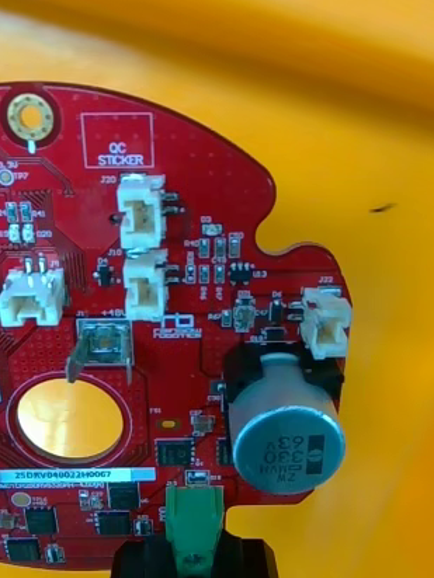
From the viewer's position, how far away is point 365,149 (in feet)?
0.62

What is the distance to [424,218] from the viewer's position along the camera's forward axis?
198mm

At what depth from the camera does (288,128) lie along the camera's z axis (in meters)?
0.18

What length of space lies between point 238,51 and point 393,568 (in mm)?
211

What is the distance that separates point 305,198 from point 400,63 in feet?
0.23

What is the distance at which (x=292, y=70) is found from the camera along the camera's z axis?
0.18 m

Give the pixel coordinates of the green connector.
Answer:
(193, 525)

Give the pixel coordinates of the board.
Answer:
(100, 323)

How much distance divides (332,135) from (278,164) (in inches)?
0.78

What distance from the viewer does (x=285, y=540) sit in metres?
0.25

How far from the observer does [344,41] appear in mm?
119

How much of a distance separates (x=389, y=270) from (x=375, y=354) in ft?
0.11

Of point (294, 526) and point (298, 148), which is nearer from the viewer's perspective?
point (298, 148)

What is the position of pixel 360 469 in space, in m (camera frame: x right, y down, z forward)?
(0.061, 0.077, 0.236)

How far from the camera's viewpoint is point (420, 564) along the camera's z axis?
214 millimetres

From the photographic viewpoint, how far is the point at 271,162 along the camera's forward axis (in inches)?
7.36

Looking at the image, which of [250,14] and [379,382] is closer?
[250,14]

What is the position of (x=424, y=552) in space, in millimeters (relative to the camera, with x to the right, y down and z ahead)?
(80, 102, 213)
